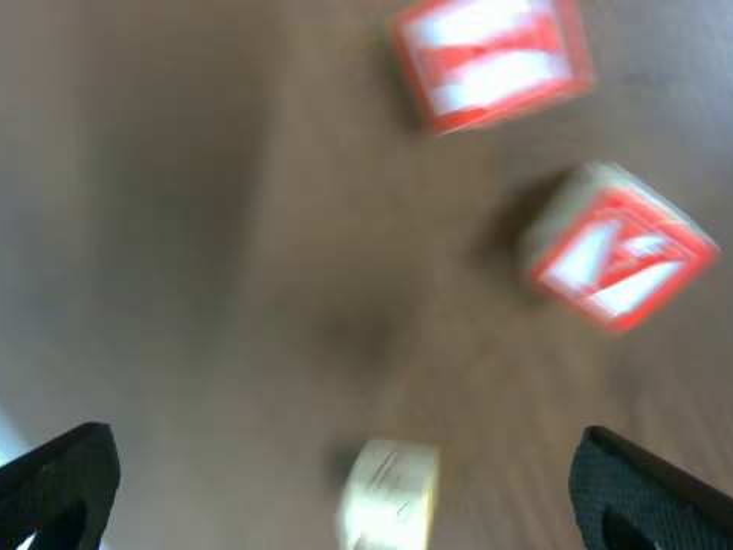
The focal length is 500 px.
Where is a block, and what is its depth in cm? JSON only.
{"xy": [494, 52], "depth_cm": 11.1}
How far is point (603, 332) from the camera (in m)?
0.159
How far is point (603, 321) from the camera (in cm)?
15.8
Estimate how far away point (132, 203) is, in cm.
19.7
